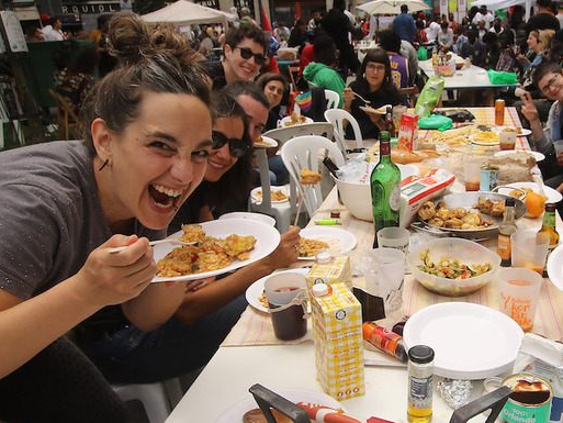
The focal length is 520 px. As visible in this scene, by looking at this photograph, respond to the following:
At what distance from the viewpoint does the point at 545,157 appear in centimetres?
465

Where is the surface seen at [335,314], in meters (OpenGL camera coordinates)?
(0.14, -0.27, -1.35)

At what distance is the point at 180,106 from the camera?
1.53 meters

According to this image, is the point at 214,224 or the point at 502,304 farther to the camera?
the point at 214,224

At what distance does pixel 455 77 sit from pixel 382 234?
286 inches

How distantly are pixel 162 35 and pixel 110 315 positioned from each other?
123cm

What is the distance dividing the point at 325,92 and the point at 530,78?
4874 millimetres

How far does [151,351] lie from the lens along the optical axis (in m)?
2.33

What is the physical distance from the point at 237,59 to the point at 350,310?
4.22 m

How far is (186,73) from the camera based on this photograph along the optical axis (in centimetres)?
166

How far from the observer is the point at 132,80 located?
158 centimetres

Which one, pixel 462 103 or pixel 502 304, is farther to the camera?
pixel 462 103

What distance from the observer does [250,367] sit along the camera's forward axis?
1.62m

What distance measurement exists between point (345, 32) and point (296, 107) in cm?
282

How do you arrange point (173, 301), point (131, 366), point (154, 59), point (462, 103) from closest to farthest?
point (154, 59) < point (173, 301) < point (131, 366) < point (462, 103)

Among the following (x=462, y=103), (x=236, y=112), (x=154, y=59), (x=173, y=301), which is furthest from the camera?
(x=462, y=103)

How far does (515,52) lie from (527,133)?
8831 millimetres

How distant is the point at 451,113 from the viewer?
559cm

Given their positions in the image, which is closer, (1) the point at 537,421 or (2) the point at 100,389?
(1) the point at 537,421

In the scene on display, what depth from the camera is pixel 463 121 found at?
5.27 m

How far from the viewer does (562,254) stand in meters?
1.99

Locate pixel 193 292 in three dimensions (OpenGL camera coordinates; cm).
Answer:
(-36, -35, -225)

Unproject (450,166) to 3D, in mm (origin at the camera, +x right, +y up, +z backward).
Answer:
(1240, 329, -3675)
